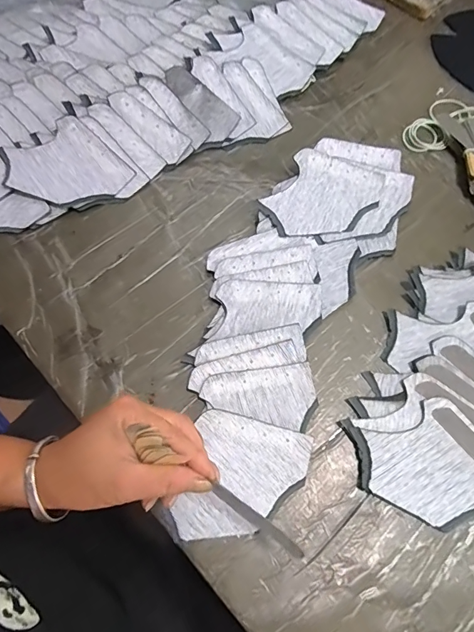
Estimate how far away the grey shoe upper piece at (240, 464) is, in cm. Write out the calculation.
Opposite edges: (236, 414), (190, 541)
Physical size: about 11.5 cm
Size in the image = sqrt((236 - 190)^2 + (541 - 414)^2) = 135 px
Focal length: about 410 px
Distance from the camera = focal length * physical size / size in the image = 410 * 11.5 / 135 = 34.9 cm
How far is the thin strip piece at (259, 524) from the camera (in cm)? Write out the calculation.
Opposite edges: (212, 486), (303, 555)
Physical size: about 8.0 cm
Size in the image = sqrt((303 - 212)^2 + (555 - 486)^2) = 114 px
Distance from the camera = focal length * physical size / size in the image = 410 * 8.0 / 114 = 28.8 cm
